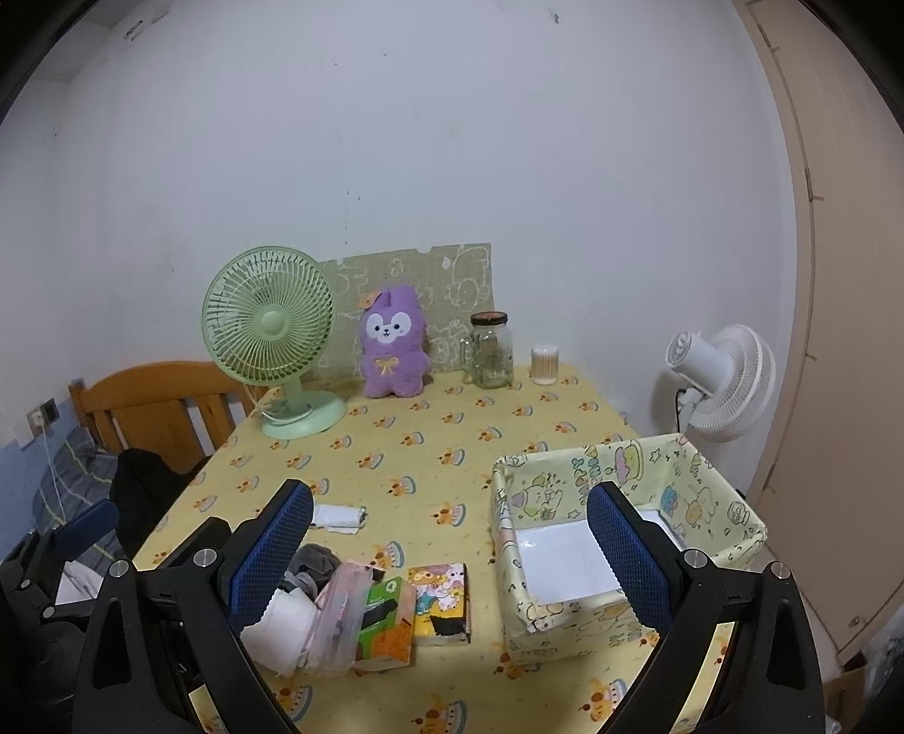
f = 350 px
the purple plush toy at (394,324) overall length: 22 cm
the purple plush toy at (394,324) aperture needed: 12 cm
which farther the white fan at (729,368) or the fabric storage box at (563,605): The white fan
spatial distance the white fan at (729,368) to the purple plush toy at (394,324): 74 cm
